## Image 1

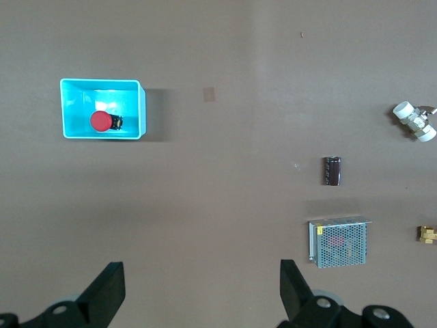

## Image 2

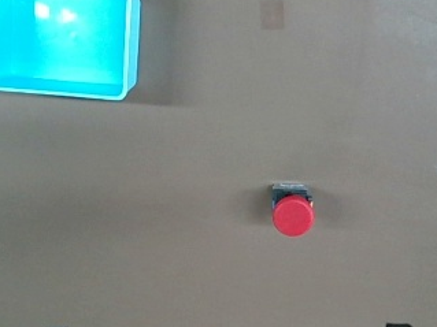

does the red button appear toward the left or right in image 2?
Right
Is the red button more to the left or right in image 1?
Left
